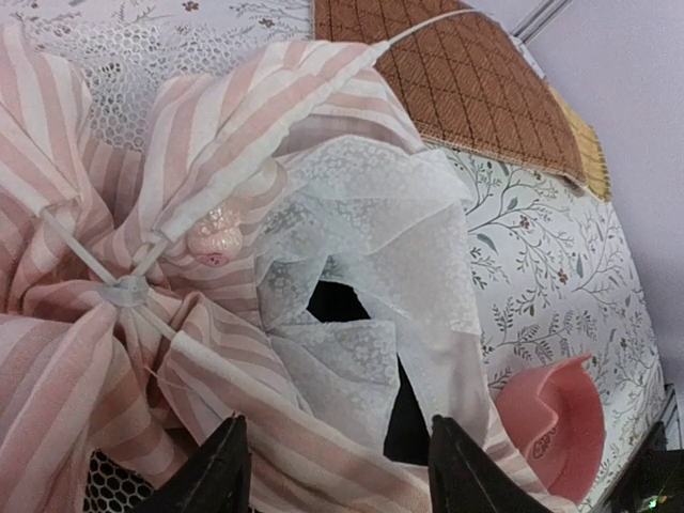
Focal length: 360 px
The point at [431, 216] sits 194 mm from the camera.
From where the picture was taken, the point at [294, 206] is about 178 mm away.
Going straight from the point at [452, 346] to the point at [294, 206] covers 110 mm.
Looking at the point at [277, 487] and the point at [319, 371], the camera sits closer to the point at [277, 487].
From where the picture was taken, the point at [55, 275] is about 125 mm away.
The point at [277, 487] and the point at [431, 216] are 152 mm apart.
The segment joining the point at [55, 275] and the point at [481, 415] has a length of 212 mm.
